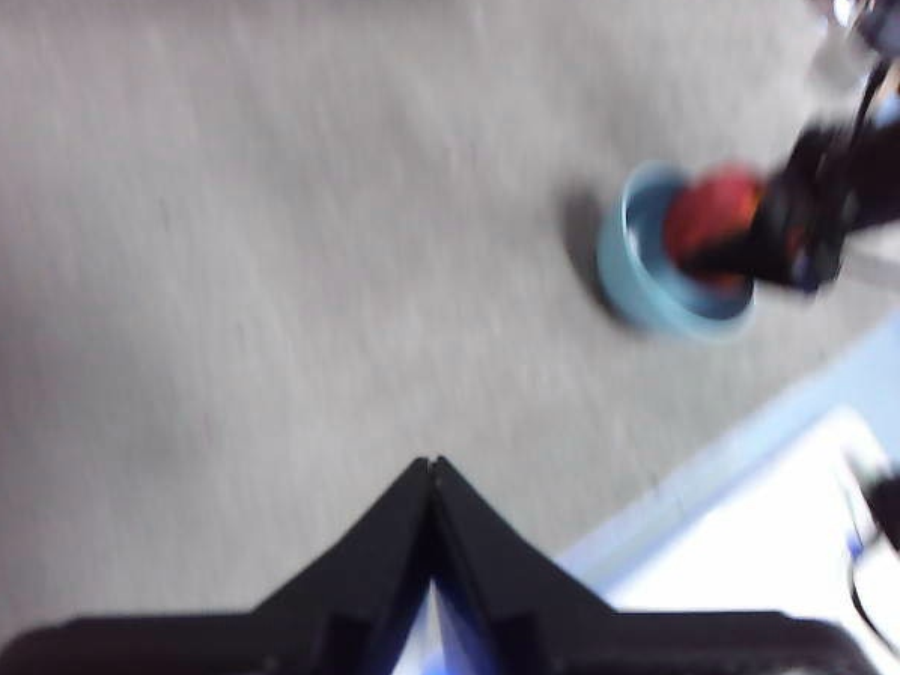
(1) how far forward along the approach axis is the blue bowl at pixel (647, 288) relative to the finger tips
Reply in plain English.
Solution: I'd say 317 mm.
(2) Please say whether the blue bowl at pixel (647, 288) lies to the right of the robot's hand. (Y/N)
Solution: Y
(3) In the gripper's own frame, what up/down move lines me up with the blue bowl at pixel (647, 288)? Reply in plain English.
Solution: Shift 50 mm down.
